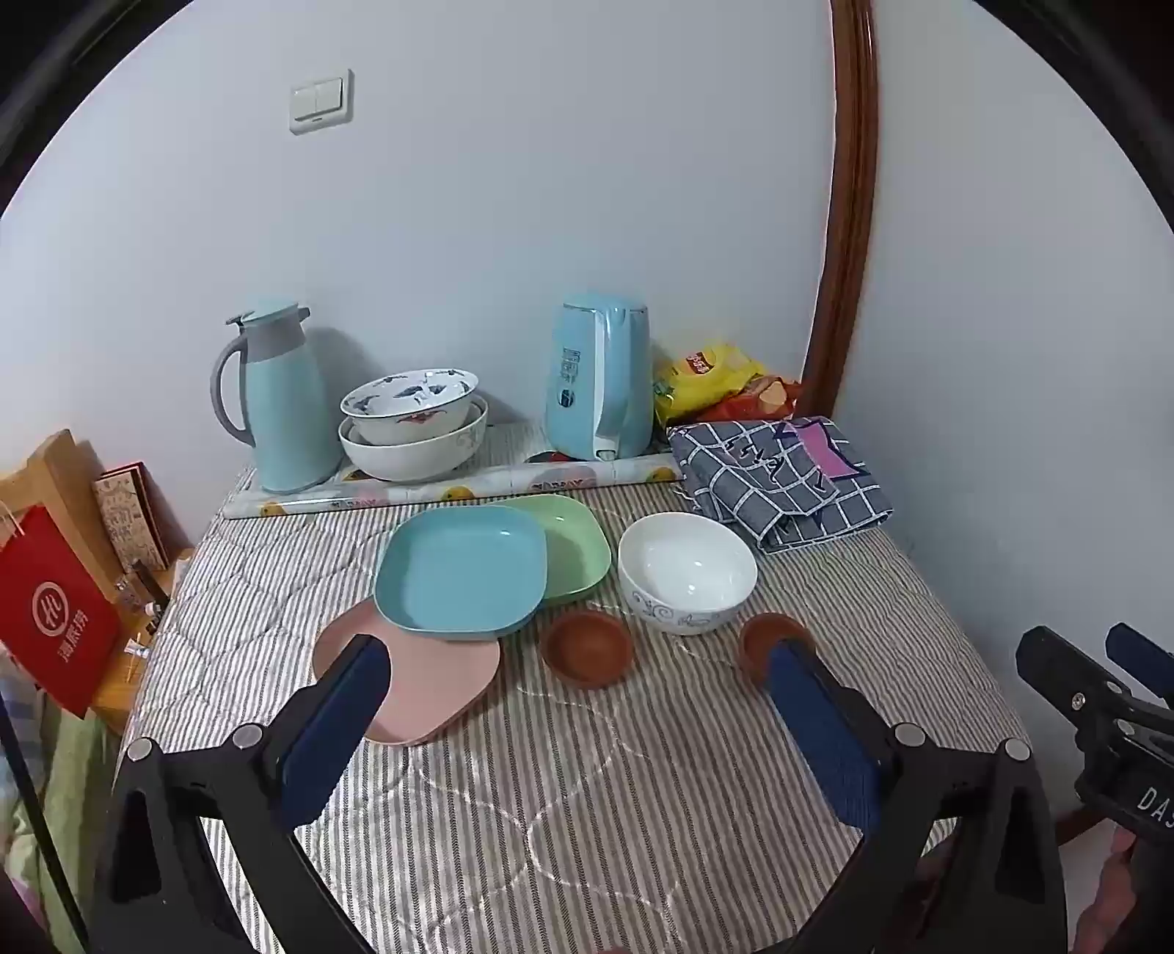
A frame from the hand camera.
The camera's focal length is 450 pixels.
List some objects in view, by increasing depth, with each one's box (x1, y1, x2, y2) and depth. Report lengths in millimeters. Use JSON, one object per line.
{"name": "pink plate", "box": [312, 599, 500, 746], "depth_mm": 328}
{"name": "small brown bowl", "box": [540, 610, 634, 689], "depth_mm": 355}
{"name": "small brown bowl", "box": [739, 613, 816, 687], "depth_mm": 357}
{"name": "blue square plate", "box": [374, 505, 547, 639], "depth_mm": 388}
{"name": "white bowl", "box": [617, 512, 758, 635], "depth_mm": 419}
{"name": "green plate", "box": [501, 495, 612, 606], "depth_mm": 454}
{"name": "light blue electric kettle", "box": [211, 303, 343, 493], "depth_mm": 473}
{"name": "white bowl", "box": [339, 395, 487, 483], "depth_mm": 482}
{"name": "folded checkered cloth", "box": [668, 417, 892, 553], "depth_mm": 519}
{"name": "light blue electric kettle", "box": [545, 295, 653, 461], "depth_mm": 527}
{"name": "red snack bag", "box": [696, 375, 800, 421], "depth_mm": 567}
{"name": "white bowl", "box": [340, 368, 478, 445], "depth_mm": 606}
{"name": "yellow chip bag", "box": [654, 343, 766, 427], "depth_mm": 614}

